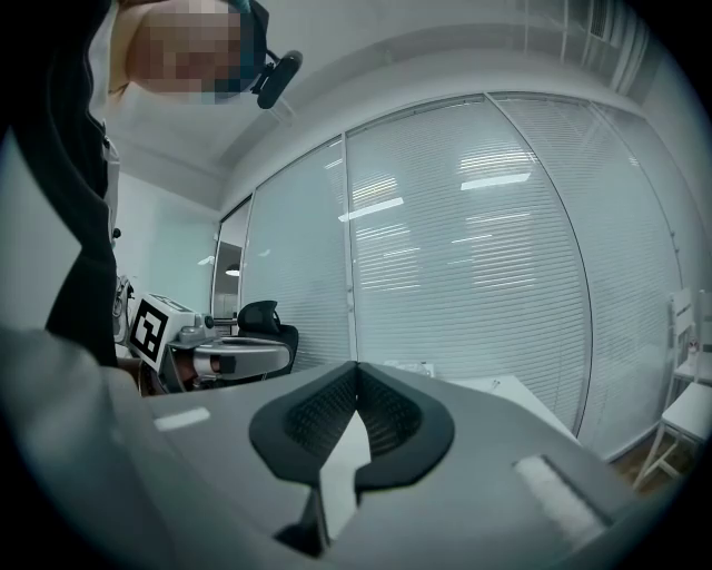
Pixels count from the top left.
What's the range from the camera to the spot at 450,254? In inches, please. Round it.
26
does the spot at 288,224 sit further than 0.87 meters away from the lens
Yes
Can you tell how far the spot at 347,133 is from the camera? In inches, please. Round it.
40
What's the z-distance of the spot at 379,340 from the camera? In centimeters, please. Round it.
75
